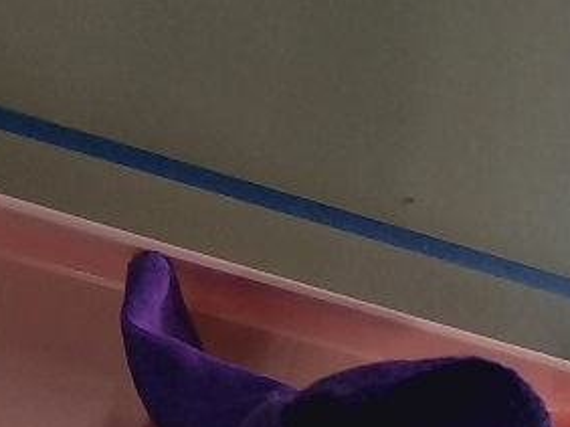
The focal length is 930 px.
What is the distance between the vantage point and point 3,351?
1.389 ft

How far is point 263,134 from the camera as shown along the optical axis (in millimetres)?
465

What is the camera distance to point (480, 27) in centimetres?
49.8

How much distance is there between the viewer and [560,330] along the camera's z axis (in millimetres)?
481

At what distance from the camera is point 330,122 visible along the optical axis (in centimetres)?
47.3

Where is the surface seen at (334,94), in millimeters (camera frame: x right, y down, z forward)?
(25, -60, 476)

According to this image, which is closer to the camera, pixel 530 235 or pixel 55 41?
pixel 55 41

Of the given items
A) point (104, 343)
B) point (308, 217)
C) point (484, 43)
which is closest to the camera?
point (104, 343)

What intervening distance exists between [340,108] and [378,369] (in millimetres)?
295

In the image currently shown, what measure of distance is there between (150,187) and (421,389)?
0.286 meters

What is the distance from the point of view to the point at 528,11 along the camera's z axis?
50.6 cm

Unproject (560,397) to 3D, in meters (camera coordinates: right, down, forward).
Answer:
(0.126, 0.084, 0.414)

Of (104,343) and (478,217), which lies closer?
(104,343)

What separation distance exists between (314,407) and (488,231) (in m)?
0.306

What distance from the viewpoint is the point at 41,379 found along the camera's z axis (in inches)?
16.73

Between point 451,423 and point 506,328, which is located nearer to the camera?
point 451,423

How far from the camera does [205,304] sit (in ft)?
1.391

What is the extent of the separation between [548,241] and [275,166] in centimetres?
15.1

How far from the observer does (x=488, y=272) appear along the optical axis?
1.568ft

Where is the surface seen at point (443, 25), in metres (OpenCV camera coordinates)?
(0.084, -0.099, 0.494)

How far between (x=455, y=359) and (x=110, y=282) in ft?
0.912

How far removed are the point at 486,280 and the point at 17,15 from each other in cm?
25.7

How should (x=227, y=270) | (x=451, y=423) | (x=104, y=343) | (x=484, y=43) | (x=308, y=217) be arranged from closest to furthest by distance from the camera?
1. (x=451, y=423)
2. (x=227, y=270)
3. (x=104, y=343)
4. (x=308, y=217)
5. (x=484, y=43)
